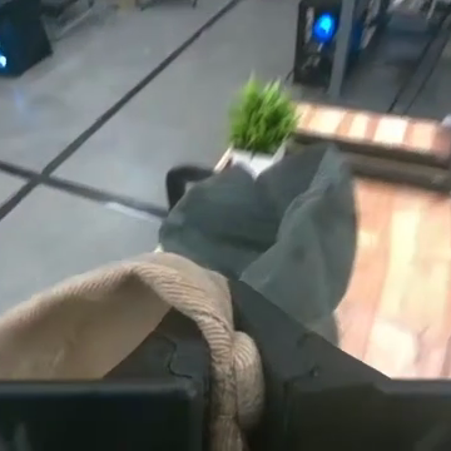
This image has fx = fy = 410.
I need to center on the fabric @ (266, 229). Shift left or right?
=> right
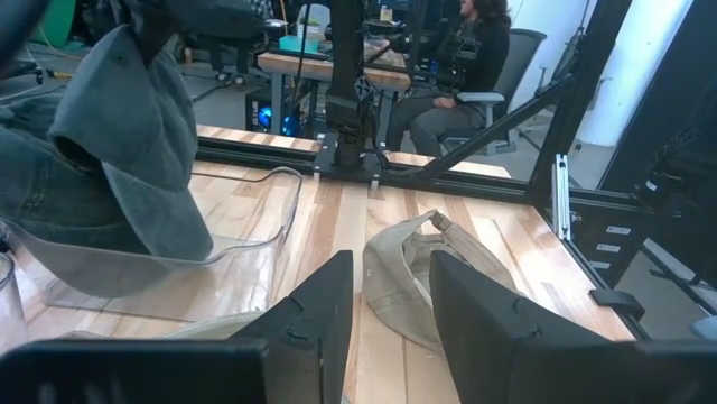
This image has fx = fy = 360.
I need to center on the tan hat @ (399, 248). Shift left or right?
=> right
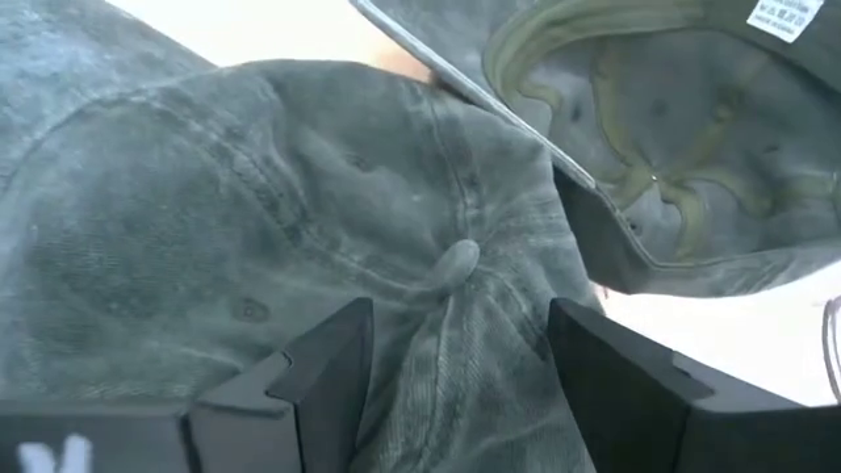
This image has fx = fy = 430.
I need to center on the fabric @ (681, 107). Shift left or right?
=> right
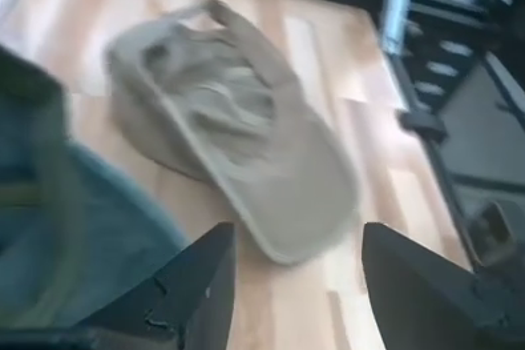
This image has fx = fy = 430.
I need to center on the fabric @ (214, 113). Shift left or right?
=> left
